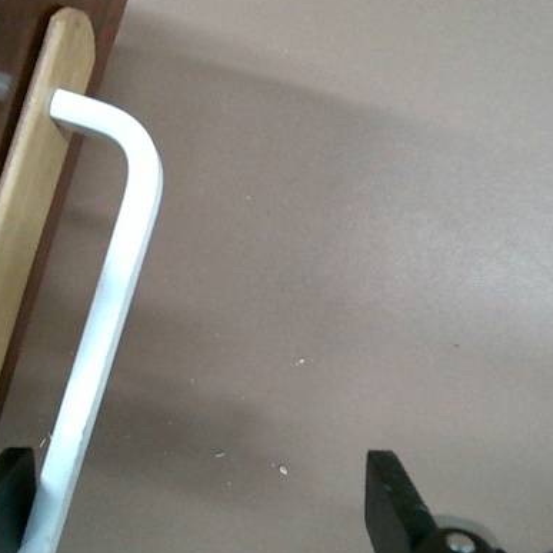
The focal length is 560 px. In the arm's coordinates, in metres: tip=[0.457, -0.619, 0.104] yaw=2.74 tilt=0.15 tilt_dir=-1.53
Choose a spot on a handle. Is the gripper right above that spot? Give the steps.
Handle: pixel (112, 293)
Where the gripper would land: (232, 403)
Error right in the image ≈ -0.016 m
Error up in the image ≈ 0.055 m
Image right, in the arm's axes = (cos(yaw), sin(yaw)) = (cos(2.74), sin(2.74)) = (-0.920, 0.391)
Image up, in the arm's axes = (-sin(yaw), cos(yaw)) = (-0.391, -0.920)
Move = error right × image right + error up × image up = -0.016 × (-0.920, 0.391) + 0.055 × (-0.391, -0.920) = (-0.007, -0.057) m
New position = tip + move = (0.457, -0.619) + (-0.007, -0.057) = (0.450, -0.676) m
Length of the move = √((-0.007)² + (-0.057)²) = 0.057 m
Lined up (within 0.02 m)? 0.057 ≥ 0.02, so no
